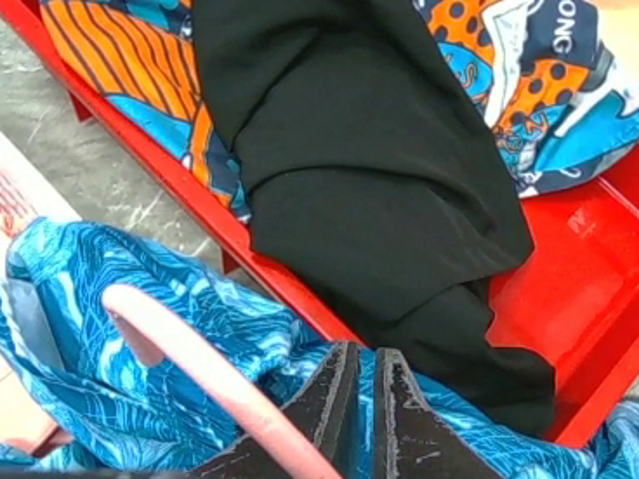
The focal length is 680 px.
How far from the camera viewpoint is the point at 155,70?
0.420m

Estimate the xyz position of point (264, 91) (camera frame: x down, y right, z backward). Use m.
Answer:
(-0.087, -0.031, -0.412)

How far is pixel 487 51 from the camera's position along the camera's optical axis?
1.595 feet

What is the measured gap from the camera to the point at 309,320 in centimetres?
35.1

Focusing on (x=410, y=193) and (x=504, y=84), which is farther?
(x=504, y=84)

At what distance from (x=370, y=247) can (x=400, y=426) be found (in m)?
0.265

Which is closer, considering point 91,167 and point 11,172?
point 11,172

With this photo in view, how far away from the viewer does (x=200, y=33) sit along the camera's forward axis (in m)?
0.432

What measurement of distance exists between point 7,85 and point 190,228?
162 millimetres

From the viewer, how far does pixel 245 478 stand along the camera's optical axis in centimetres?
7.7

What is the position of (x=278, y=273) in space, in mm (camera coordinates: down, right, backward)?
(18, -21, -361)

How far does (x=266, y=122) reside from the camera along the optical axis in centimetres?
40.4

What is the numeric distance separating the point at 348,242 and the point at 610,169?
255 mm

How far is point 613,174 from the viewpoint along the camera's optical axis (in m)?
0.499

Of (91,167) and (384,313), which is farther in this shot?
(91,167)

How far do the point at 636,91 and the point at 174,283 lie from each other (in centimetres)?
34.6

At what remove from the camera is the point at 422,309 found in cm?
34.8
